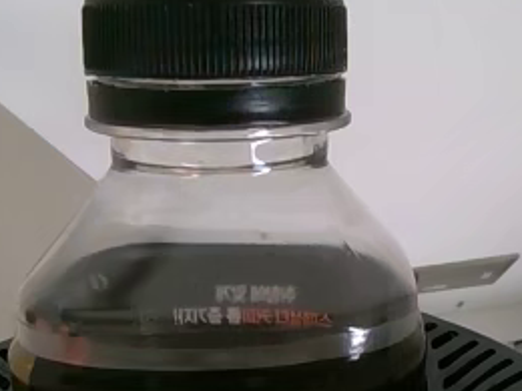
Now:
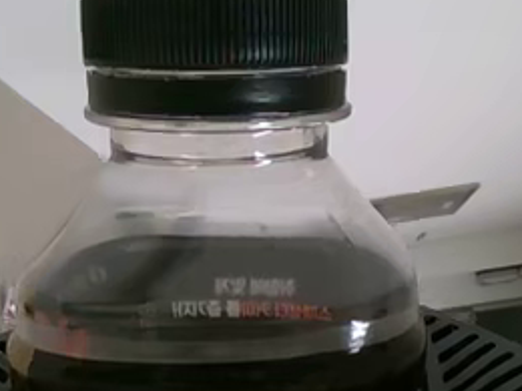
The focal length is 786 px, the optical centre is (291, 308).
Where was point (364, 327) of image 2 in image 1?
moved
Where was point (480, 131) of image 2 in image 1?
[520, 204]
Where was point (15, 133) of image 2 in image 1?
[70, 201]
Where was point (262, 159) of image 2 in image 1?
moved
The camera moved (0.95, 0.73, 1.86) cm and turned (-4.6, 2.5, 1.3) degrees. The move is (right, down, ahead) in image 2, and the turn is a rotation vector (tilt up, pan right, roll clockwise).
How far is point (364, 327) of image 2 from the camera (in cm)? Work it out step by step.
In image 1: it moved, so can't triangulate
Depth by eye ≈ 10.0 cm
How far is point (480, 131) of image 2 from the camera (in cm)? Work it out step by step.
In image 1: (520, 204)
Lens distortion: small
Without the rotation = (520, 204) rotated by (4.6, -2.5, -1.3) degrees = (483, 136)
Disparity in y = 136 - 131 = 5 px, too small to triangulate
Depth by eye ≈ 156.3 cm
